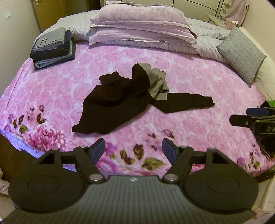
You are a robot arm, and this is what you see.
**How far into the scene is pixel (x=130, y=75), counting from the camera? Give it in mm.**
674mm

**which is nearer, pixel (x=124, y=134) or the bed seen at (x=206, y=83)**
Pixel (x=124, y=134)

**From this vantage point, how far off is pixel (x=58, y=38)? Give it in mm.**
604mm

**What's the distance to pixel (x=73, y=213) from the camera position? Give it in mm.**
36mm

